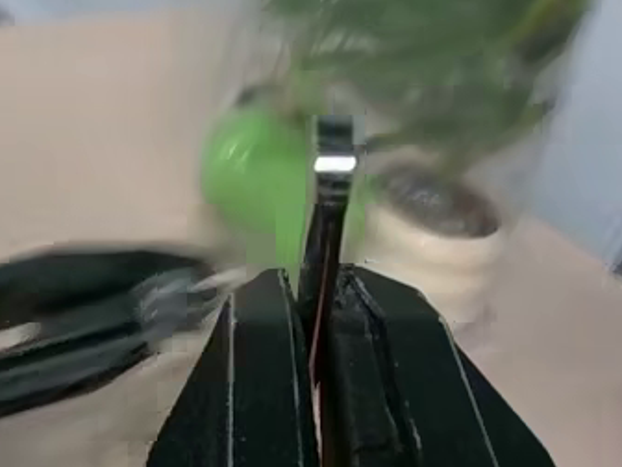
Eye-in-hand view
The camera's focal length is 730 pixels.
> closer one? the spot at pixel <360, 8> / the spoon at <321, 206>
spoon at <321, 206>
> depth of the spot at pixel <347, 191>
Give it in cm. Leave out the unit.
7.4
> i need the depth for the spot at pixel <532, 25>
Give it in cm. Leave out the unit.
31.2
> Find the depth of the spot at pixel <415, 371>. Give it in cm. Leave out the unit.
7.0
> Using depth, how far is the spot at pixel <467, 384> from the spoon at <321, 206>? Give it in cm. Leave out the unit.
2.2
